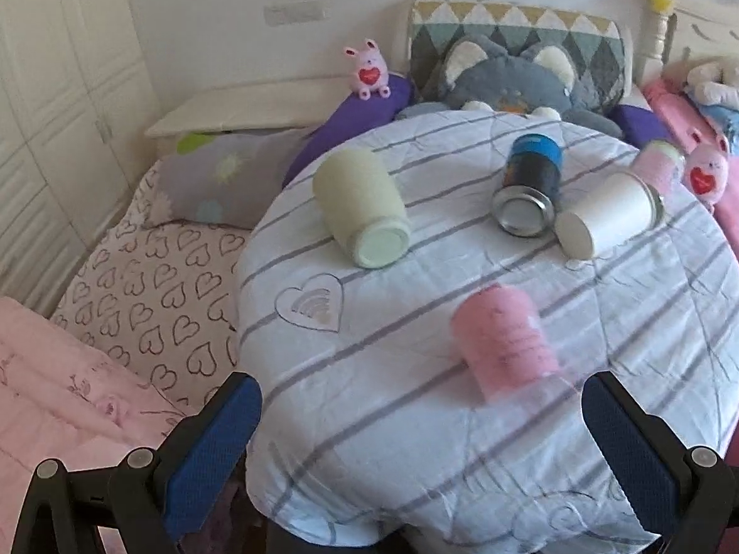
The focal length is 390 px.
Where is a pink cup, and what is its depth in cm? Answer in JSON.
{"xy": [506, 350], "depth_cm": 23.5}
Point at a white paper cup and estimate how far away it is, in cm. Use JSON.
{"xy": [621, 209], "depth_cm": 32.7}
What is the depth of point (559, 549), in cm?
24.0
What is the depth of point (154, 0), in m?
1.151
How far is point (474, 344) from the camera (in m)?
0.249
